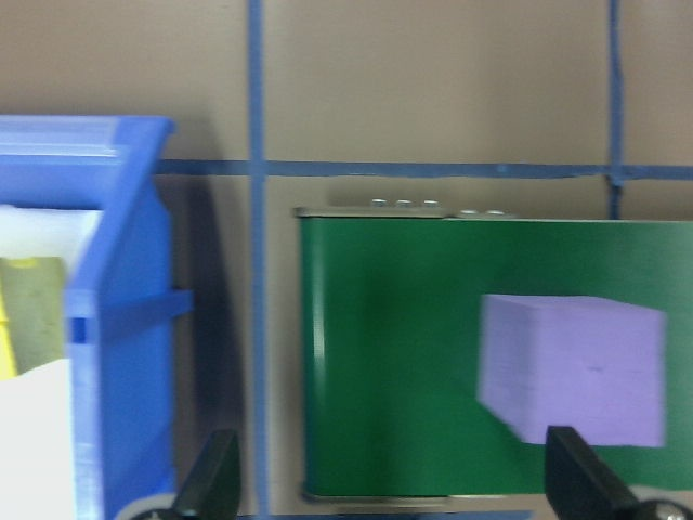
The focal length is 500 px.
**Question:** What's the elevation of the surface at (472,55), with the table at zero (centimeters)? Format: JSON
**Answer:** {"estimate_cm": 0.0}

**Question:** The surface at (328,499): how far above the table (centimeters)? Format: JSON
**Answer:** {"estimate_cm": 7.2}

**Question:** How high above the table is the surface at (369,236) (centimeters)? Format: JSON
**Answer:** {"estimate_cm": 7.1}

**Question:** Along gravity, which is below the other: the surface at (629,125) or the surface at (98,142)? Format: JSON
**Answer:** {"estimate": "surface at (629,125)"}

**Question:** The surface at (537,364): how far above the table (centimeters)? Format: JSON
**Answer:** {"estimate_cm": 10.2}

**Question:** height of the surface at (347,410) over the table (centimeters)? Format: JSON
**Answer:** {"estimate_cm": 7.1}

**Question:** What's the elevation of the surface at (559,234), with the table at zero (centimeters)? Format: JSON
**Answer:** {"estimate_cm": 7.0}

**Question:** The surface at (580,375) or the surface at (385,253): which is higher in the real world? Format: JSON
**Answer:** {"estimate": "surface at (580,375)"}

